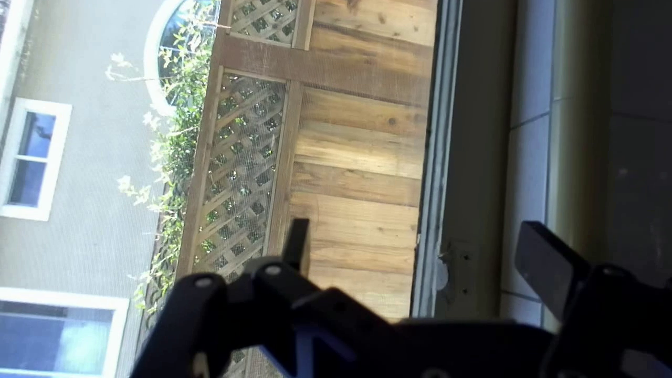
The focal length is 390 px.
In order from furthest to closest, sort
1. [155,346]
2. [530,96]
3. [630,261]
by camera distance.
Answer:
[530,96] > [630,261] > [155,346]

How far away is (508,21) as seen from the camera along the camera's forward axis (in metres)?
0.256

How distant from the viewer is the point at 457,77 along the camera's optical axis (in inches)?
9.93

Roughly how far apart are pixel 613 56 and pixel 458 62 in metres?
0.084

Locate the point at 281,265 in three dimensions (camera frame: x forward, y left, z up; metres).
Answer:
(0.119, 0.018, -0.023)

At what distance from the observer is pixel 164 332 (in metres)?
0.089

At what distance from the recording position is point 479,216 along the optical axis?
250 millimetres

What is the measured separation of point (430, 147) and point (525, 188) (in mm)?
66

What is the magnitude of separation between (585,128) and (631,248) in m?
0.065

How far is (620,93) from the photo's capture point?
205 millimetres

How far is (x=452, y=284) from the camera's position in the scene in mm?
240

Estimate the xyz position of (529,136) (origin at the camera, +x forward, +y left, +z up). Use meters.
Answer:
(0.237, -0.117, 0.033)

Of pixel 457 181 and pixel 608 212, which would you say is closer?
pixel 608 212

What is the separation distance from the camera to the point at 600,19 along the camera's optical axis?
0.676 ft

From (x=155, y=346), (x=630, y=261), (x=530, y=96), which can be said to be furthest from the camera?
(x=530, y=96)

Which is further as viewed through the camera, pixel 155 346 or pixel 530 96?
pixel 530 96

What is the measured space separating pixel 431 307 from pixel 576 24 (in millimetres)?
181

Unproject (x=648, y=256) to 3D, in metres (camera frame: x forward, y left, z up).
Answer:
(0.195, -0.156, -0.034)

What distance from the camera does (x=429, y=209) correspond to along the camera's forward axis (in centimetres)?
25.9

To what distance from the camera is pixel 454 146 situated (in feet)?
0.826

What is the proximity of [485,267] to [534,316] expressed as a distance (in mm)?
43

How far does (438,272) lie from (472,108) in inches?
4.30

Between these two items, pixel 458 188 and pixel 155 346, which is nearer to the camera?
pixel 155 346
